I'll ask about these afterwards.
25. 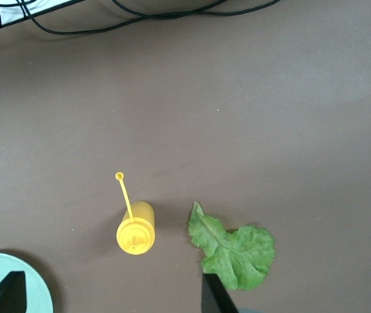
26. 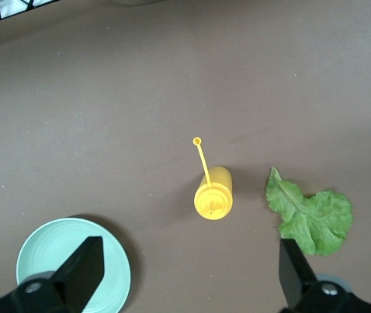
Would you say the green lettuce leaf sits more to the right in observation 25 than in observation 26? no
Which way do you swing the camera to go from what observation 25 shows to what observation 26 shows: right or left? left
